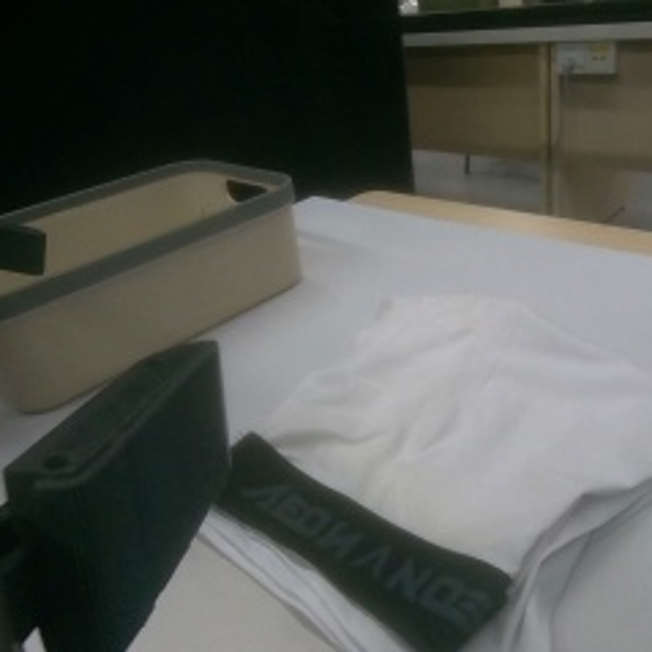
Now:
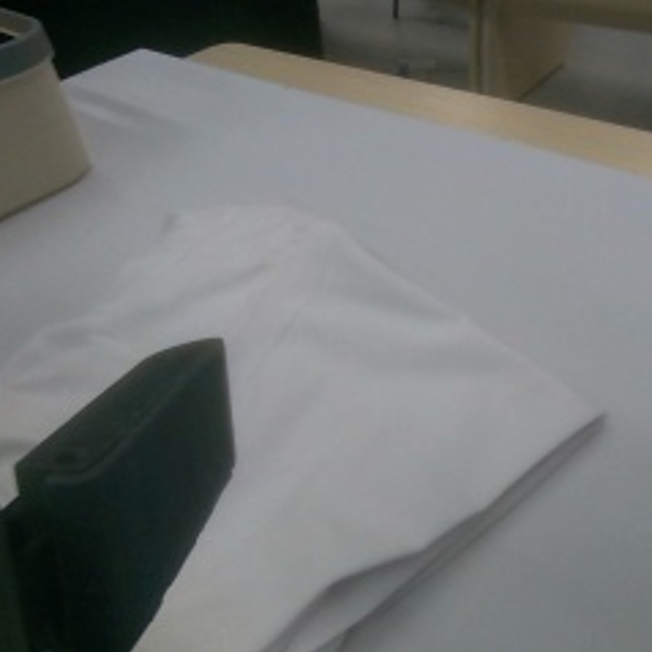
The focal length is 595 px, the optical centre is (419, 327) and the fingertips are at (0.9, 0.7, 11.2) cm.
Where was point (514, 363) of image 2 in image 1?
out of view
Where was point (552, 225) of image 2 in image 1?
out of view
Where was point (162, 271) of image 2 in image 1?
[389, 336]
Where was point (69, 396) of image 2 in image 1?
[349, 408]
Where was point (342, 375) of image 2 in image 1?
[541, 397]
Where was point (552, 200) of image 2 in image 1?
out of view
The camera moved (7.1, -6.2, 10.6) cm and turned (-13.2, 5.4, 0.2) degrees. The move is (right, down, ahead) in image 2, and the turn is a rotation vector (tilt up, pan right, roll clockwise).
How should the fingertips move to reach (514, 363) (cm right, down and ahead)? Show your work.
In image 1: out of view, so can't triangulate
Depth by eye: about 25.5 cm
Right of the camera = (x - centre x) * depth / focal length = (514 - 419) * 25.5 / 595 = 4.1 cm
Down from the camera = (y - centre y) * depth / focal length = (363 - 327) * 25.5 / 595 = 1.5 cm
From the fingertips = (right, down, depth) - fingertips = (4.1, 1.5, 25.5) - (0.9, 0.7, 11.2) = (3.2, 0.8, 14.3) cm
Is that point where the fingertips would close? no
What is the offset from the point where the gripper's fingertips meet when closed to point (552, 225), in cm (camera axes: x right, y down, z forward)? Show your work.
In image 1: out of view, so can't triangulate
Depth by eye: about 32.7 cm
Right of the camera = (x - centre x) * depth / focal length = (552 - 419) * 32.7 / 595 = 7.3 cm
Down from the camera = (y - centre y) * depth / focal length = (225 - 327) * 32.7 / 595 = -5.6 cm
From the fingertips = (right, down, depth) - fingertips = (7.3, -5.6, 32.7) - (0.9, 0.7, 11.2) = (6.4, -6.3, 21.5) cm
Is that point where the fingertips would close? no
